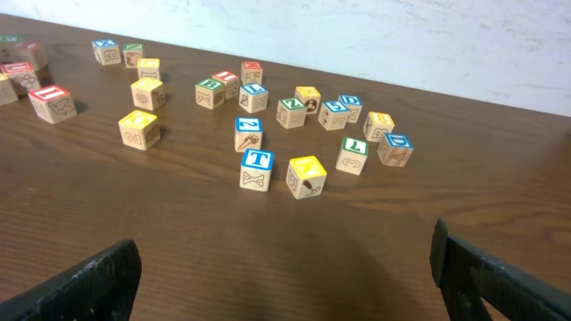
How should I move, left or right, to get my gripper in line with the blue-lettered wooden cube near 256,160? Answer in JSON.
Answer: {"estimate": "left"}
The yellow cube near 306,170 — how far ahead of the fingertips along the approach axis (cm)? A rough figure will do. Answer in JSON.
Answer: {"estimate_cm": 18}
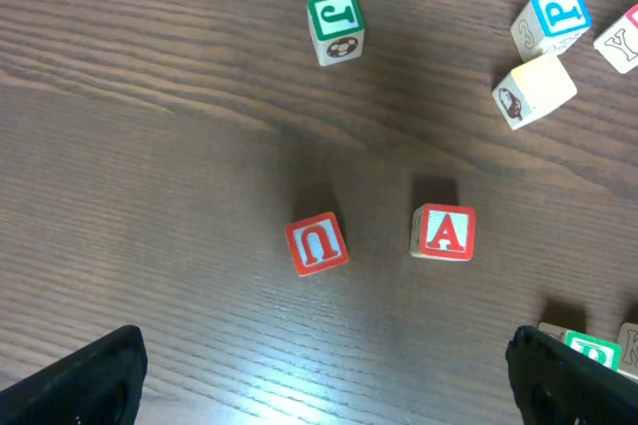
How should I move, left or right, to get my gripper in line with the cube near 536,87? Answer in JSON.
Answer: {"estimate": "right"}
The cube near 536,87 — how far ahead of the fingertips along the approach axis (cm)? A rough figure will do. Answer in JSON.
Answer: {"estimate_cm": 16}
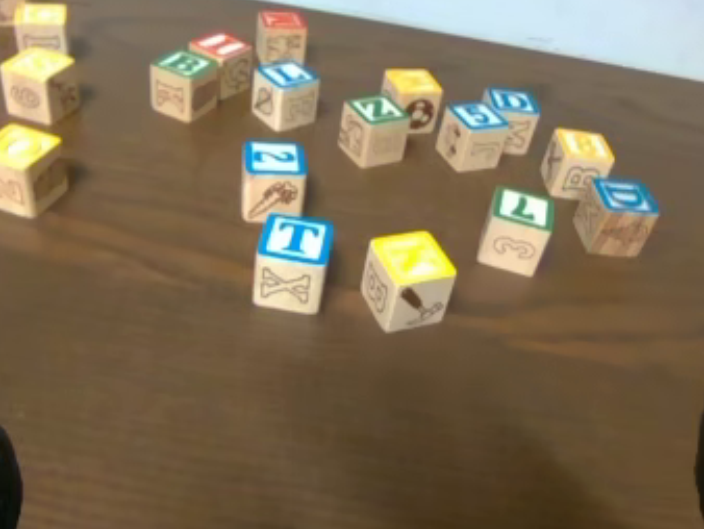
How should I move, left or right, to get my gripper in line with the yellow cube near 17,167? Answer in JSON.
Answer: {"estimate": "left"}
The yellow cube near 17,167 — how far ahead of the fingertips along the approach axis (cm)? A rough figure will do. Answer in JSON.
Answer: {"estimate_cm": 22}
